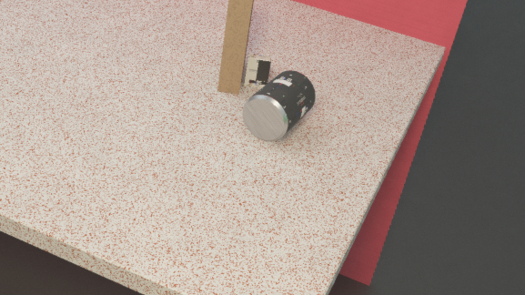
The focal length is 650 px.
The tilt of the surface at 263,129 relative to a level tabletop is 90°.
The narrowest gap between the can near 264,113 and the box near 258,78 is 49 millimeters.
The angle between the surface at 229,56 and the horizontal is 90°.
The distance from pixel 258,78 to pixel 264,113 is 164 millimeters.
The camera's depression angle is 33°.
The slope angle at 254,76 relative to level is 90°.
